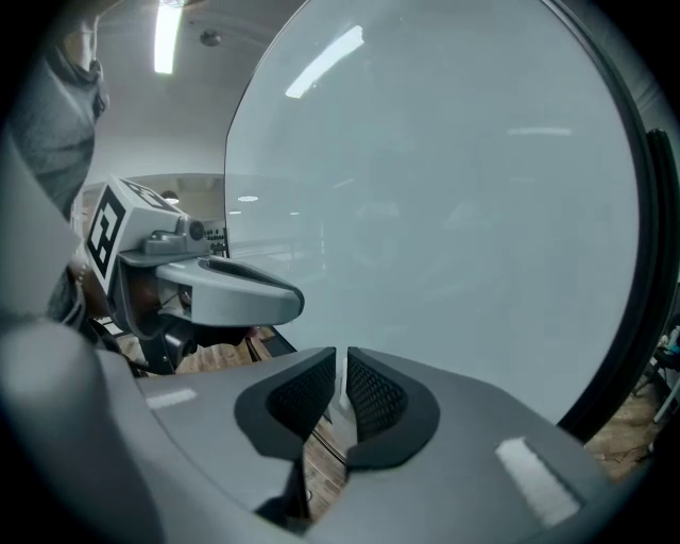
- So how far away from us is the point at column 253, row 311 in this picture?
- ~3.7 in
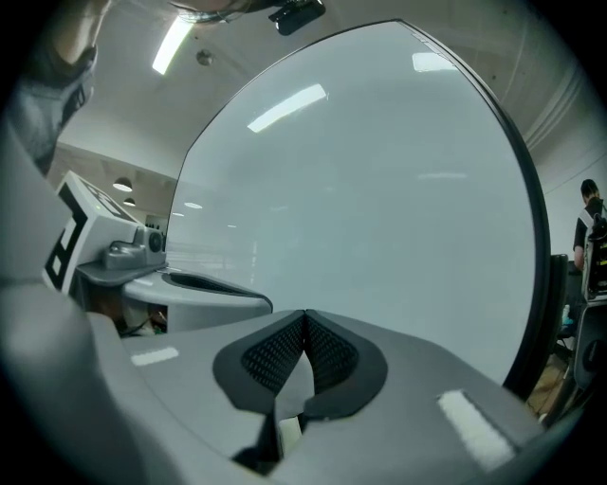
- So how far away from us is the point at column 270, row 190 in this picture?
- ~6.8 in
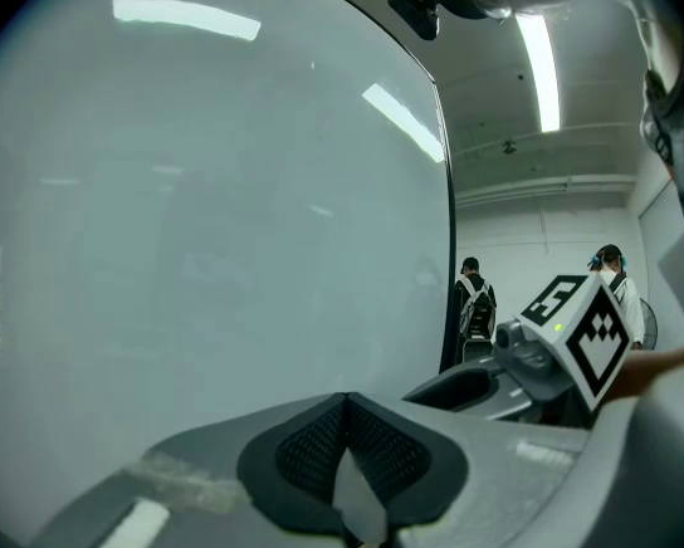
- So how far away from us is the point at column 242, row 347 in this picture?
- ~3.9 in
